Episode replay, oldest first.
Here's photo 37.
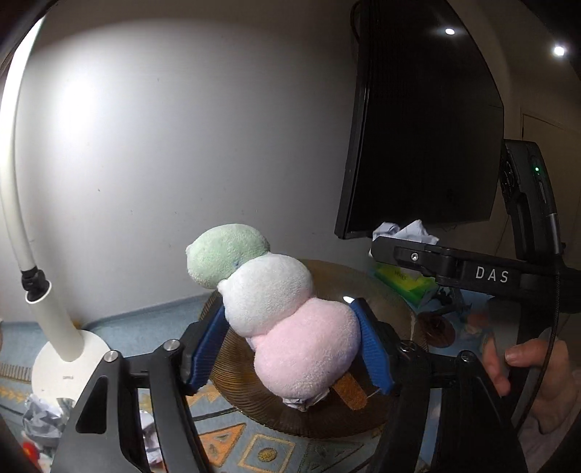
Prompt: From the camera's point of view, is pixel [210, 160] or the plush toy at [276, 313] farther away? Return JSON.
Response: {"estimate": "pixel [210, 160]"}

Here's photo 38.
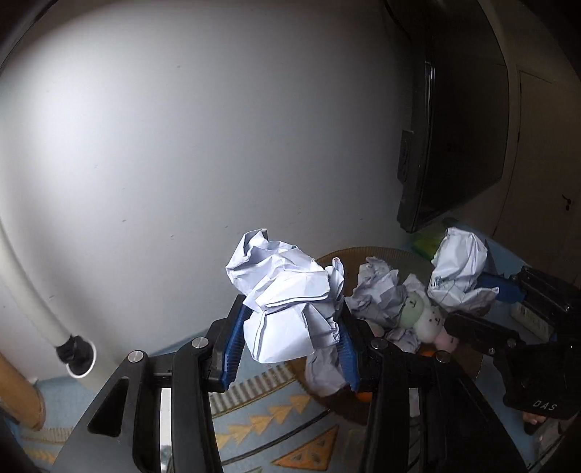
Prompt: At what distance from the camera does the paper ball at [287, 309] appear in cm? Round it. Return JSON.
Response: {"estimate_cm": 8}

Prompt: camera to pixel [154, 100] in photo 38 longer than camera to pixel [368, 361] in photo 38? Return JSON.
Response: {"estimate": true}

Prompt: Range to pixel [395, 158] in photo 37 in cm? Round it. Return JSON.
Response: {"estimate_cm": 22}

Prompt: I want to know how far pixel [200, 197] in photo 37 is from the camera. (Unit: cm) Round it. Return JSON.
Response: {"estimate_cm": 24}

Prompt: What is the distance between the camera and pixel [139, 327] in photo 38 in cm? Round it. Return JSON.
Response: {"estimate_cm": 21}

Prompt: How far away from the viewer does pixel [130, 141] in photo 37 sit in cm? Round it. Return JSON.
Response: {"estimate_cm": 17}

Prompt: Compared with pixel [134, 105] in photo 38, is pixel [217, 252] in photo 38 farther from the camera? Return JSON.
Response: {"estimate": true}

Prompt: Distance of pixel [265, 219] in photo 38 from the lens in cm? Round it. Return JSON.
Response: {"estimate_cm": 25}

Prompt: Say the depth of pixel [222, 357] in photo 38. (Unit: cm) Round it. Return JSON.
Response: {"estimate_cm": 7}

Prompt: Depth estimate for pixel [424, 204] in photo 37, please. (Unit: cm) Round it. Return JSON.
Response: {"estimate_cm": 28}

